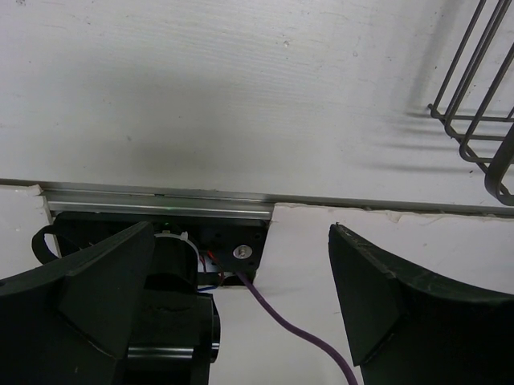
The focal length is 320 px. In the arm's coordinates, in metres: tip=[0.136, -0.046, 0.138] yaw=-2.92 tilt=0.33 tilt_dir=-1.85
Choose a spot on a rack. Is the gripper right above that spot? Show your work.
Rack: at (495, 166)
Going straight down, the gripper lands at: (219, 126)
Offset right in the picture ≈ 0.145 m
Offset up in the picture ≈ 0.013 m, after correcting for the viewing angle (in raw pixels, the point is below the landing spot)
Picture right, in the arm's axes = (cos(yaw), sin(yaw)) = (cos(-2.92), sin(-2.92)) = (-0.976, -0.220)
Picture up, in the arm's axes = (-sin(yaw), cos(yaw)) = (0.220, -0.976)
Move = offset right × picture right + offset up × picture up = 0.145 × (-0.976, -0.220) + 0.013 × (0.220, -0.976) = (-0.139, -0.045) m
Target = tip + move = (0.136, -0.046) + (-0.139, -0.045) = (-0.003, -0.091) m
Length of the move = √((-0.139)² + (-0.045)²) = 0.146 m
Lined up (within 0.02 m)? 0.146 ≥ 0.02, so no
